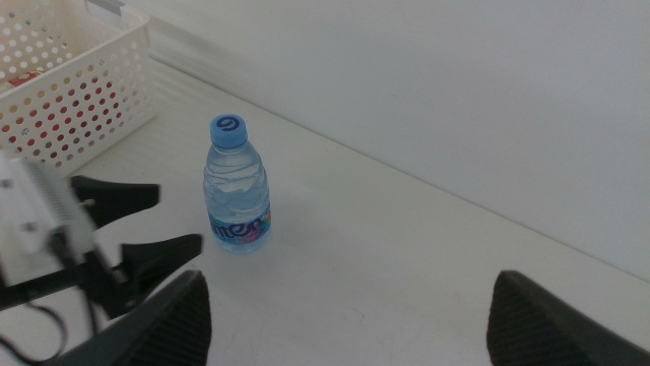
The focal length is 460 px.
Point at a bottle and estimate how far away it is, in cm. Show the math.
Pixel: (236, 190)
Opposite edges: (204, 185), (267, 176)
Size in pixels = √((267 - 204)² + (185 - 176)²) = 64 px
True size ≈ 6.1 cm
Distance = focal length × true size / size in pixels = 460 × 6.1 / 64 = 43.8 cm
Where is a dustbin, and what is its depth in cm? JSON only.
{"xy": [71, 86], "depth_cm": 51.5}
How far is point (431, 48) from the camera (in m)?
0.497
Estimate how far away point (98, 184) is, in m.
0.398
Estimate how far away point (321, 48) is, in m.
0.580
